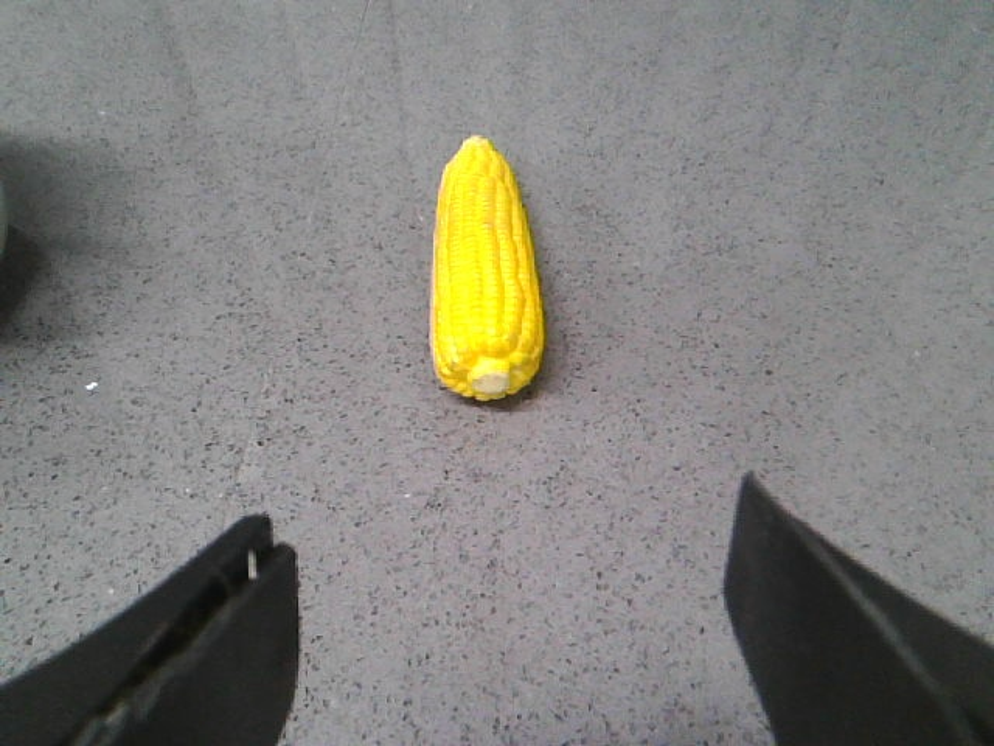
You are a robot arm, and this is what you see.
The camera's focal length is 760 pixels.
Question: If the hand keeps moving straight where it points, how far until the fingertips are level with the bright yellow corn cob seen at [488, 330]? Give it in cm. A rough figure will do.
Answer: 21 cm

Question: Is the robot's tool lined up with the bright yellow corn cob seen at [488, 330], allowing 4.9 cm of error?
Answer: yes

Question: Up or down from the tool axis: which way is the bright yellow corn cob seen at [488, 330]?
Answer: down

